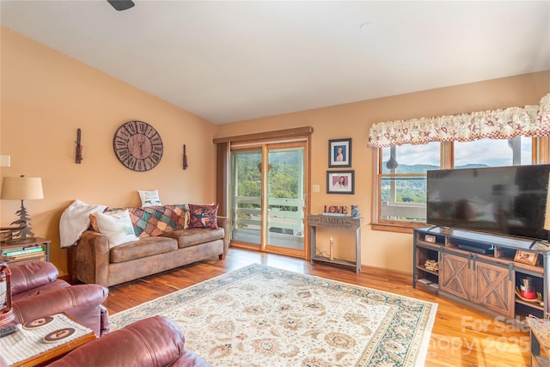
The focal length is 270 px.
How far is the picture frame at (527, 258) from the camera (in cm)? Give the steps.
Opposite edges: (514, 255), (537, 260)
Real size ≈ 20.5 cm
Size in the image = √((537 − 514)² + (260 − 255)²) = 24 px
Distance = focal length × real size / size in the image = 270 × 20.5 / 24 = 230.6 cm
